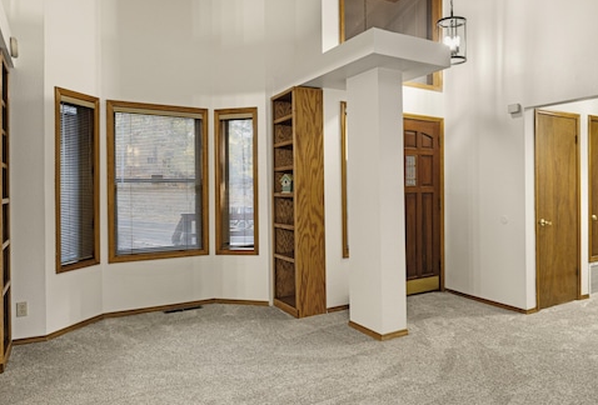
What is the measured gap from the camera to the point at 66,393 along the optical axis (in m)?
3.08

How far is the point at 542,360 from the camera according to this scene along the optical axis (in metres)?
3.28

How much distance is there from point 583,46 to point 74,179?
4.88m

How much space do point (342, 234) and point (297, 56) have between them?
1955 mm

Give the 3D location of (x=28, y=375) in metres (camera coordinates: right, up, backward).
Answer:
(-1.90, -1.23, -3.38)

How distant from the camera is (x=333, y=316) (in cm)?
455

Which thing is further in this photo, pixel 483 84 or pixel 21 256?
pixel 483 84

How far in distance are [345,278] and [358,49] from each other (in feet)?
7.83

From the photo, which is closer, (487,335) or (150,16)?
(487,335)

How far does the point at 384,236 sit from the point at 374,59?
1.45 meters

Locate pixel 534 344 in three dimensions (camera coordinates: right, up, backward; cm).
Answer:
(195, -117, -362)

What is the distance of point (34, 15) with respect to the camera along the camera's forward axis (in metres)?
4.12

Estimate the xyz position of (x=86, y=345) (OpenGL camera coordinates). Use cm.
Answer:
(-177, -121, -398)

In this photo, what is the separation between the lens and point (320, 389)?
2960mm

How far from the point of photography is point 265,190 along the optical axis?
5.11m

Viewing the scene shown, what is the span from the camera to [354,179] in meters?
4.13

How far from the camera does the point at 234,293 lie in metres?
5.19

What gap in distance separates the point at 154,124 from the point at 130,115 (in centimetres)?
25

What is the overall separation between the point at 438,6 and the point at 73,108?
4.12 metres

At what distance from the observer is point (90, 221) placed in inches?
187

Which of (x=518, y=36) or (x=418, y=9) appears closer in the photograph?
(x=518, y=36)
